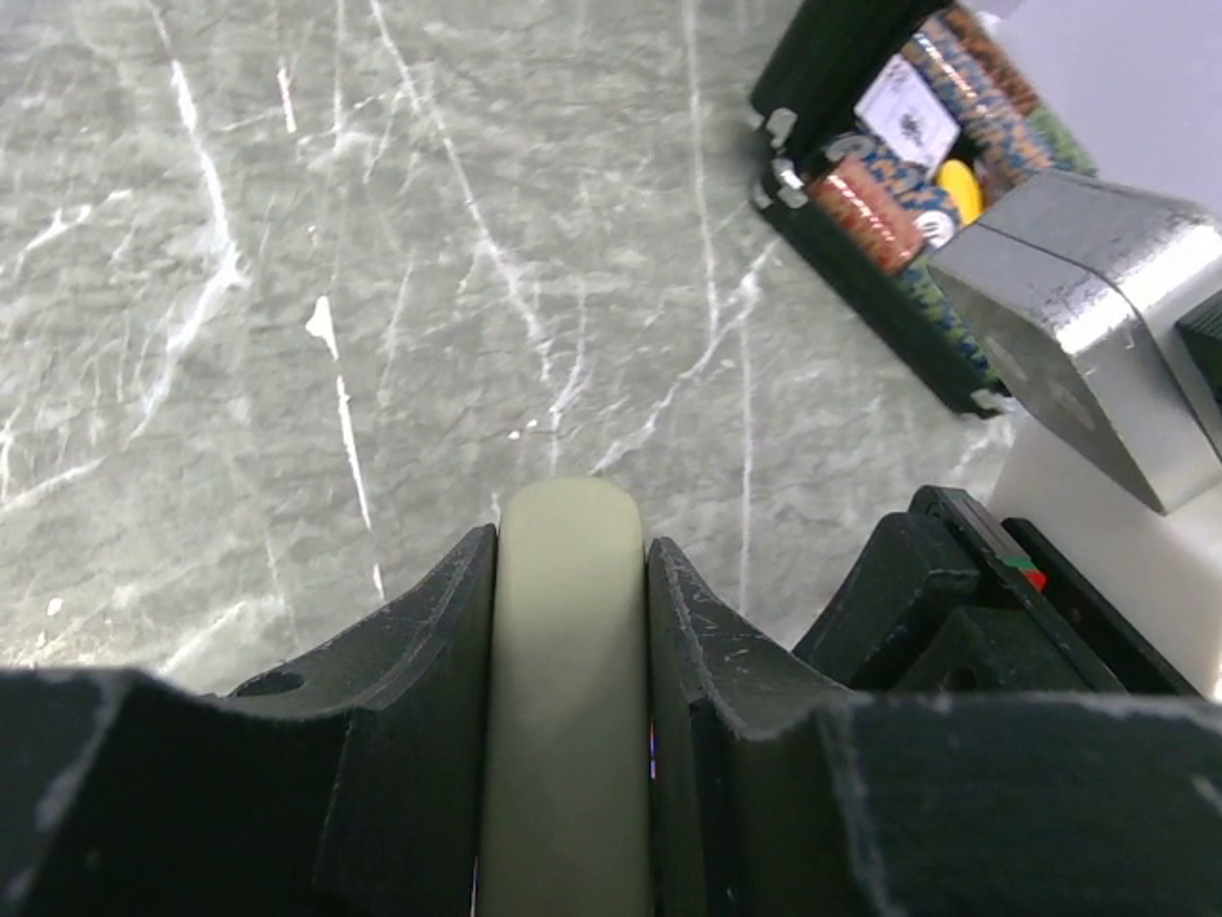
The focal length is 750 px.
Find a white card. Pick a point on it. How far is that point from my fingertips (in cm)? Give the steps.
Where the fingertips would meet: pixel (578, 552), depth ≈ 14.9 cm
White card: pixel (902, 109), depth ≈ 49.6 cm
Ahead = object depth - fingertip depth = 49.6 - 14.9 = 34.7 cm
Right of the fingertips ≈ 20.2 cm
Down from the fingertips ≈ -25.4 cm
Straight-line distance = sqrt(ahead^2 + right^2 + down^2) = sqrt(34.7^2 + 20.2^2 + (-25.4)^2) = 47.5 cm
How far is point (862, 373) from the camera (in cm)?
44.4
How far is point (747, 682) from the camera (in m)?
0.078
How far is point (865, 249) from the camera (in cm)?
42.8
